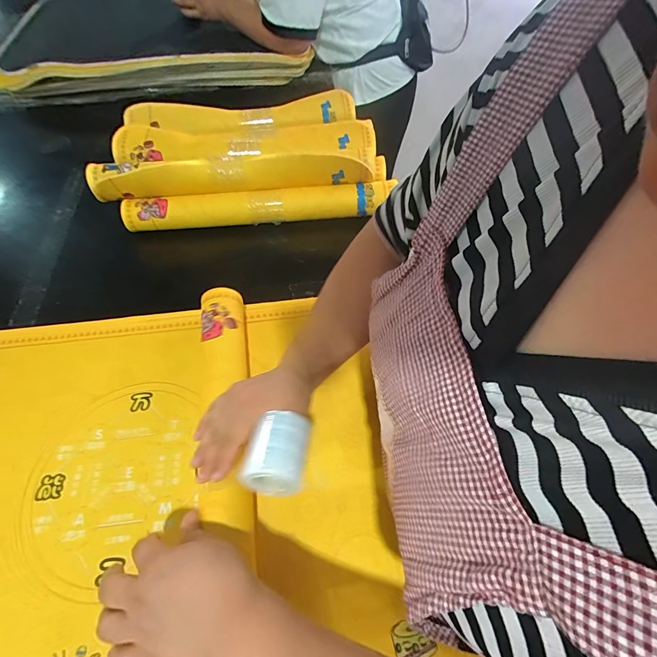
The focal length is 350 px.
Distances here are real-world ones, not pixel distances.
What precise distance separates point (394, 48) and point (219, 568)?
1194mm

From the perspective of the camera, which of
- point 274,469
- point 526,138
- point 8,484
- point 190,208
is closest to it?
point 526,138

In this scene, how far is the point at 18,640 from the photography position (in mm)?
352

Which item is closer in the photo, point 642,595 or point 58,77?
point 642,595

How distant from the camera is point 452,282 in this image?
22.9 centimetres

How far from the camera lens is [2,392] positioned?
0.501 m

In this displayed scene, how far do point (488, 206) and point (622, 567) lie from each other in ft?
0.603

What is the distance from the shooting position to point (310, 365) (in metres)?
0.399

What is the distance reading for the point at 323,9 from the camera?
827 millimetres

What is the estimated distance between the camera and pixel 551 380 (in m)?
0.170

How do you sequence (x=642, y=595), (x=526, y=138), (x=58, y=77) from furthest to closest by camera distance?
(x=58, y=77)
(x=526, y=138)
(x=642, y=595)

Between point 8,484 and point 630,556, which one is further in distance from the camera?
point 8,484

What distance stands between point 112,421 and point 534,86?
1.819ft

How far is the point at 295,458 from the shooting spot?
339mm

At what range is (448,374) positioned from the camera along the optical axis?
22.2cm

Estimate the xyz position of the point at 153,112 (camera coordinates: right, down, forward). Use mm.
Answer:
(-393, -486, 784)

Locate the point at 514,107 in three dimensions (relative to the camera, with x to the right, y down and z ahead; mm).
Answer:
(107, -127, 200)

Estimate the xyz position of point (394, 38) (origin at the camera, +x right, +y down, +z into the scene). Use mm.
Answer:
(178, -780, 937)

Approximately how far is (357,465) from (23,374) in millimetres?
502

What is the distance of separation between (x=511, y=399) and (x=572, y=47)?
0.183 meters

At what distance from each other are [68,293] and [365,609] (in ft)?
2.492

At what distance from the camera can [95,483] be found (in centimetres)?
42.8
